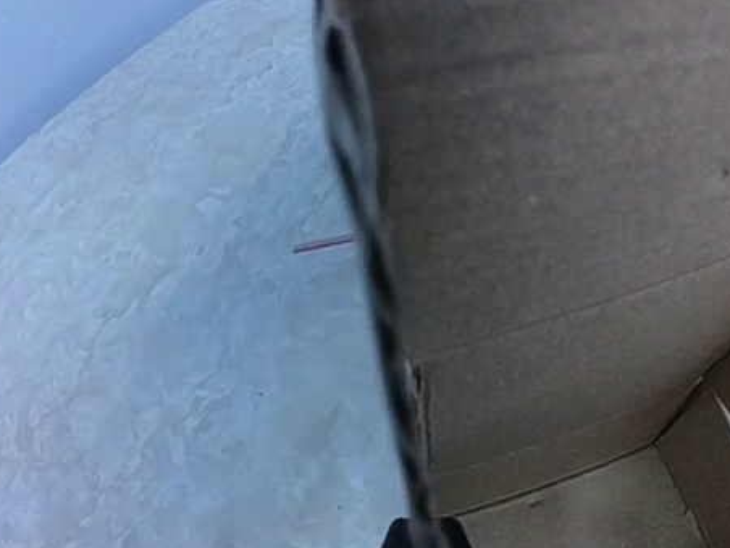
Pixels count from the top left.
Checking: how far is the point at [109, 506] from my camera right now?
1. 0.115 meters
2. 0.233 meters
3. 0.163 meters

2. 0.233 meters

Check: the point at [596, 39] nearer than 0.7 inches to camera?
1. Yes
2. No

2. No

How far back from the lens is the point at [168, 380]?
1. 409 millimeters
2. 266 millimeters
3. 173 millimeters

2. 266 millimeters

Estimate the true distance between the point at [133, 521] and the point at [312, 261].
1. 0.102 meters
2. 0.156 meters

2. 0.156 meters

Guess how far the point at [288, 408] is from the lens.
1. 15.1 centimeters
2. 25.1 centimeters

2. 25.1 centimeters

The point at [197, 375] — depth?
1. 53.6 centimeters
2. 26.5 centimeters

2. 26.5 centimeters

